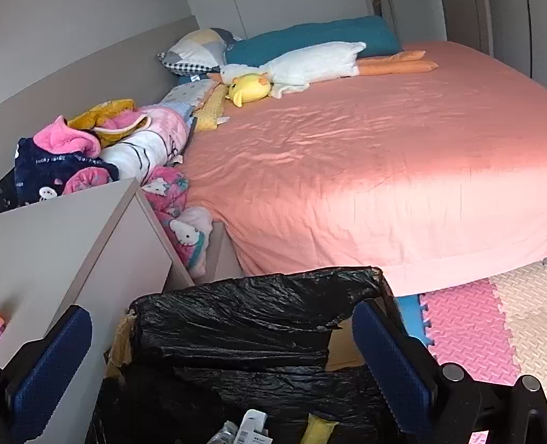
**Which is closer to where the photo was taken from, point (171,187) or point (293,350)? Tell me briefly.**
Point (293,350) is in front.

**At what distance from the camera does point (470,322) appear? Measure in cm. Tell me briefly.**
The depth is 87.7 centimetres.

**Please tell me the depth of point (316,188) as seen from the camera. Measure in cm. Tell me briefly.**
Roughly 84.2 centimetres from the viewpoint.

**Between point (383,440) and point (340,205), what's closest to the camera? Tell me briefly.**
Point (383,440) is the nearer one.

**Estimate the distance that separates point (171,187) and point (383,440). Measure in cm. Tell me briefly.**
74.1 centimetres

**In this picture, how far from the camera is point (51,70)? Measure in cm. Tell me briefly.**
Maybe 80.2 centimetres.

